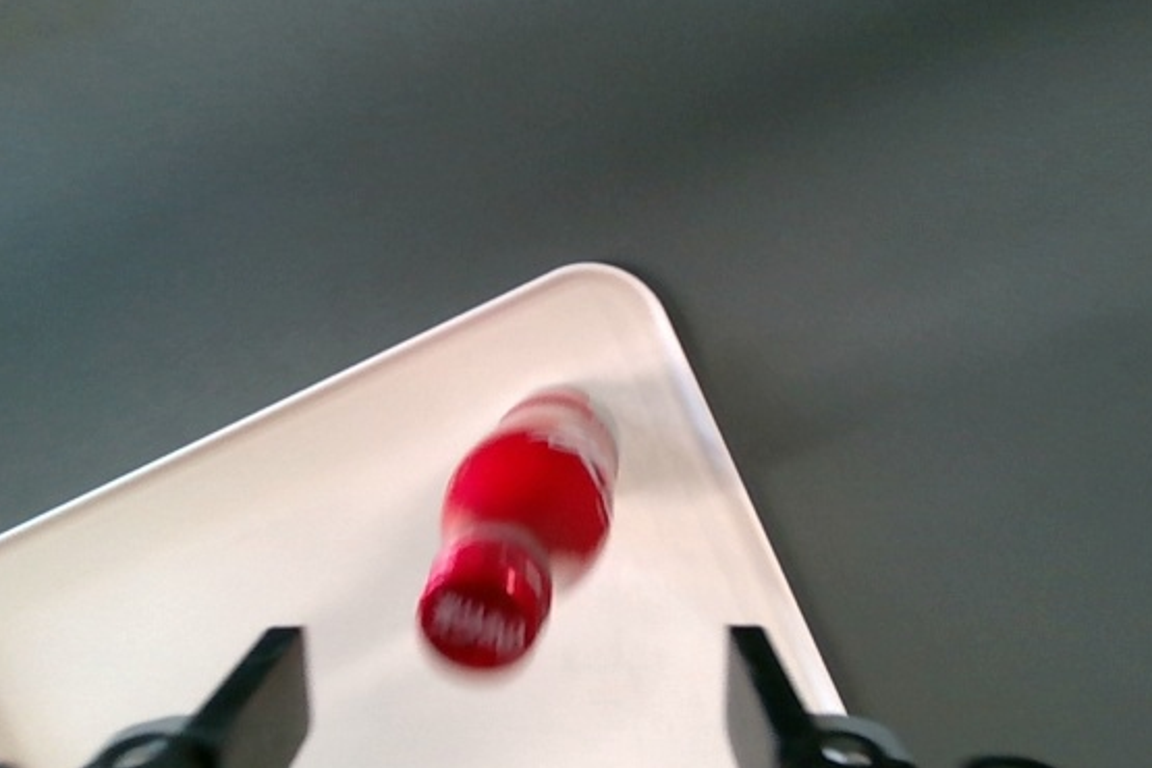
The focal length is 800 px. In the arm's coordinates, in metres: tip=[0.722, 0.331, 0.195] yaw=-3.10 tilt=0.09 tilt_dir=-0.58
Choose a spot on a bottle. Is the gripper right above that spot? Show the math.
Bottle: pixel (505, 538)
Where the gripper would land: (529, 580)
Offset right in the image ≈ -0.008 m
Offset up in the image ≈ 0.006 m
Image right, in the arm's axes = (cos(yaw), sin(yaw)) = (cos(-3.10), sin(-3.10)) = (-0.999, -0.042)
Image up, in the arm's axes = (-sin(yaw), cos(yaw)) = (0.042, -0.999)
Move = offset right × image right + offset up × image up = -0.008 × (-0.999, -0.042) + 0.006 × (0.042, -0.999) = (0.008, -0.006) m
New position = tip + move = (0.722, 0.331) + (0.008, -0.006) = (0.730, 0.325) m
Distance to move = √(0.008² + (-0.006)²) = 0.010 m
Lined up (within 0.02 m)? 0.010 < 0.02, so yes
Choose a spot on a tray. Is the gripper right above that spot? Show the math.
Tray: pixel (196, 559)
Where the gripper would land: (529, 580)
Offset right in the image ≈ -0.171 m
Offset up in the image ≈ -0.043 m (as if seen from straight overhead; perspective puts the point's pixel above the landing spot)
Image right, in the arm's axes = (cos(yaw), sin(yaw)) = (cos(-3.10), sin(-3.10)) = (-0.999, -0.042)
Image up, in the arm's axes = (-sin(yaw), cos(yaw)) = (0.042, -0.999)
Move = offset right × image right + offset up × image up = -0.171 × (-0.999, -0.042) + (-0.043) × (0.042, -0.999) = (0.169, 0.050) m
New position = tip + move = (0.722, 0.331) + (0.169, 0.050) = (0.891, 0.381) m
Distance to move = √(0.169² + 0.050²) = 0.176 m
Lined up (within 0.02 m)? 0.176 ≥ 0.02, so no
